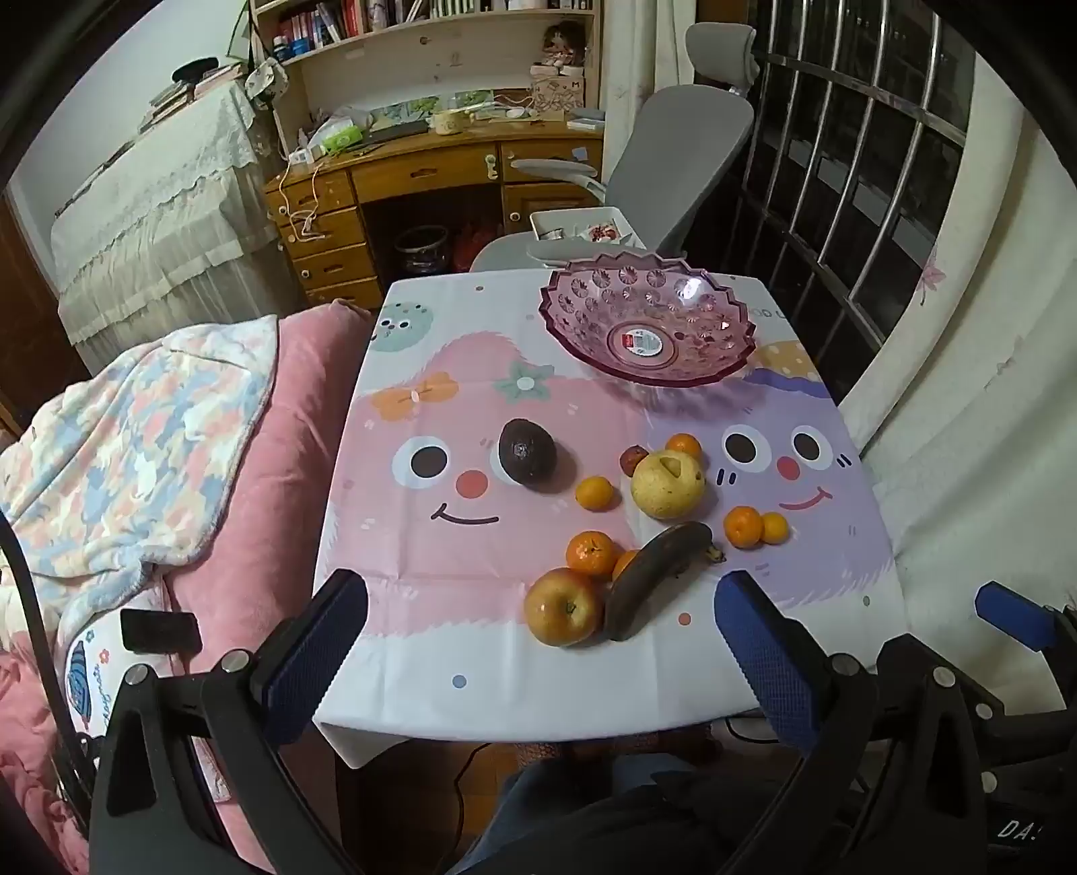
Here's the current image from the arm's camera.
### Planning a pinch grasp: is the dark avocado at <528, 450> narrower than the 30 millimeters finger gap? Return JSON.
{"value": false}

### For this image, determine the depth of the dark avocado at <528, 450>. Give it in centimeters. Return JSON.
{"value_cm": 39.5}

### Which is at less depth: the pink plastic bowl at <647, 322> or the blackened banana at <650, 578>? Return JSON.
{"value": "blackened banana"}

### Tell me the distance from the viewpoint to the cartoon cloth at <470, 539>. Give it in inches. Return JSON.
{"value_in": 15.7}

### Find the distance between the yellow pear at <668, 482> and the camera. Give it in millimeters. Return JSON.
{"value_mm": 359}

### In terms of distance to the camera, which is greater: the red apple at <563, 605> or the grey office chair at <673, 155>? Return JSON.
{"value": "grey office chair"}

